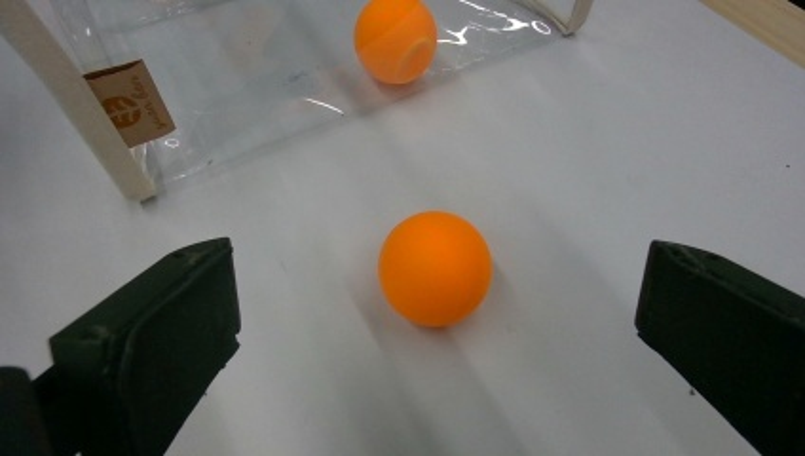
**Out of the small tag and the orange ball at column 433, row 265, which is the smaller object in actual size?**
the small tag

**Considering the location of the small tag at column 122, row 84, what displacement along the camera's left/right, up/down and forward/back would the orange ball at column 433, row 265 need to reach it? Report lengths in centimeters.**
10.2 centimeters to the left / 5.9 centimeters up / 0.3 centimeters forward

